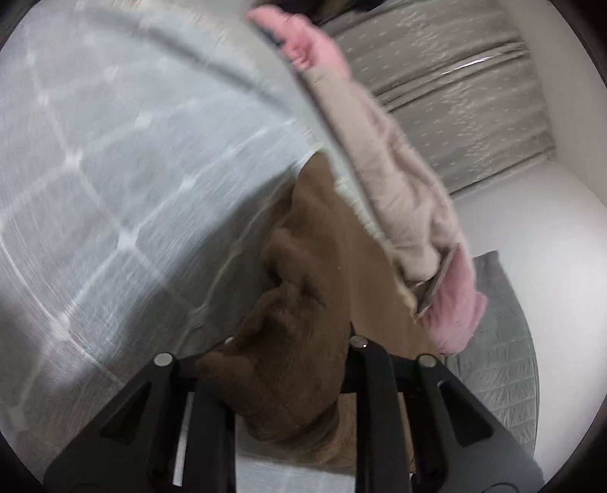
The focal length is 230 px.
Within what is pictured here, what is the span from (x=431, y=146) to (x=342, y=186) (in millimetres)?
1977

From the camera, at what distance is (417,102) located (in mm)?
1631

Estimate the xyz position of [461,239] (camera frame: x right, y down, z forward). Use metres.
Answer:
(0.672, -0.013, 0.769)

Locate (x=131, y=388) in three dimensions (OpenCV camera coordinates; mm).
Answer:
(-54, 48, 51)

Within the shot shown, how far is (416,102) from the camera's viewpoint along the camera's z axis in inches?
64.32

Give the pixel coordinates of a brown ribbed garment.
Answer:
(304, 295)

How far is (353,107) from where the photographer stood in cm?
64.5

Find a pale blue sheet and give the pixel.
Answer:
(114, 189)

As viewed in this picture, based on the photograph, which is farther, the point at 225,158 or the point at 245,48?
the point at 245,48

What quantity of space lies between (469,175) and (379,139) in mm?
1979

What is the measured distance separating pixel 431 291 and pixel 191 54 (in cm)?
93.1

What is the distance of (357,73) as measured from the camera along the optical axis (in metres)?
1.63

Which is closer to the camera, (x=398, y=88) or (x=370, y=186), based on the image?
(x=370, y=186)

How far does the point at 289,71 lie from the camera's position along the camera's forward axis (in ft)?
1.85

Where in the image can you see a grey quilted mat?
(501,360)

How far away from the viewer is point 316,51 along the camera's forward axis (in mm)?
597

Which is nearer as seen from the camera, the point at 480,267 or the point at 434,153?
the point at 480,267

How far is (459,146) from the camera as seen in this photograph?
1.74 m

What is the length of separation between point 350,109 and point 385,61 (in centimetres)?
156.1

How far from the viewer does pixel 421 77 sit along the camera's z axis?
4.776 ft
